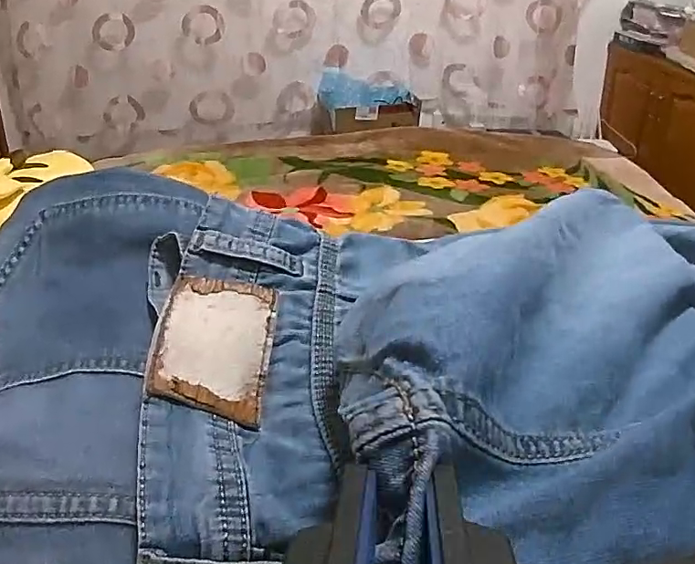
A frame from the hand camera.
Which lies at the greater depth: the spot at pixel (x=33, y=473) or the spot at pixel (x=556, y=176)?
The spot at pixel (x=556, y=176).

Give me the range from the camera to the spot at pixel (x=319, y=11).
1.784 metres.

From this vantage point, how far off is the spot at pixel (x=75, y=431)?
0.195 metres.

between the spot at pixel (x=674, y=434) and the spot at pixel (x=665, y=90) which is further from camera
The spot at pixel (x=665, y=90).

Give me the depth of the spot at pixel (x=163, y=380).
0.212 metres.

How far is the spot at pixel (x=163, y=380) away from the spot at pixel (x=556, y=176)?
1.207 metres.

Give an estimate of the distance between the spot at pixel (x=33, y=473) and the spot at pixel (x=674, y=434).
0.226 metres.

